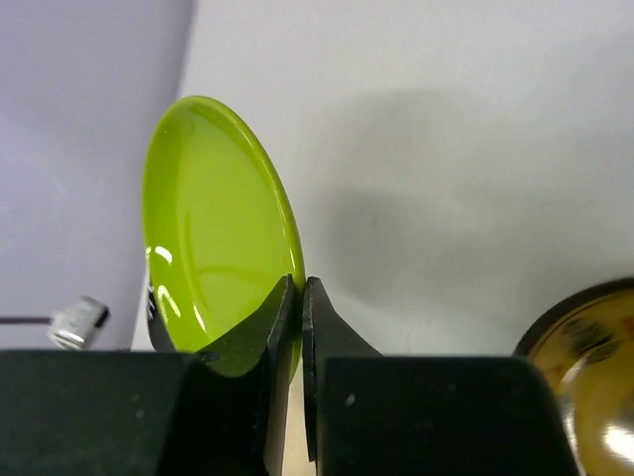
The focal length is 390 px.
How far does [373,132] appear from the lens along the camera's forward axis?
0.33 meters

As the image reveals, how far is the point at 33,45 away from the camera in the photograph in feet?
1.83

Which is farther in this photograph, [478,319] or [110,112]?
[110,112]

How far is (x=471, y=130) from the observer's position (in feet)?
0.85

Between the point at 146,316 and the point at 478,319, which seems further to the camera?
the point at 146,316

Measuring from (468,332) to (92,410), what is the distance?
0.808 feet

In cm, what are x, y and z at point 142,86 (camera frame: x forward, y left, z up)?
(65.6, 29.9, 26.8)

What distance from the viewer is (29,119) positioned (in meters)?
0.57

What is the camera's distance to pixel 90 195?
64.9 centimetres

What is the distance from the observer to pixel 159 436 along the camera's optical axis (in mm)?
30

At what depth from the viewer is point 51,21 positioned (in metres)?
0.56

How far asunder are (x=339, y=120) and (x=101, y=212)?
502 millimetres

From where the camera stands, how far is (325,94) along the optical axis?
37.9 centimetres

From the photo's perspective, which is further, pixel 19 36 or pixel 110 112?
pixel 110 112

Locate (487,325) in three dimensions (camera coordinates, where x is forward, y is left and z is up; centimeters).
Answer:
(23.7, -10.5, -5.0)

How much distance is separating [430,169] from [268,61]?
286 millimetres

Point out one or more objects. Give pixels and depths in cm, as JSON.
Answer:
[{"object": "lime green plate", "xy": [213, 238], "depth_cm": 21.6}]

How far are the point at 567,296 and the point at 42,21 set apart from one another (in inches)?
28.64
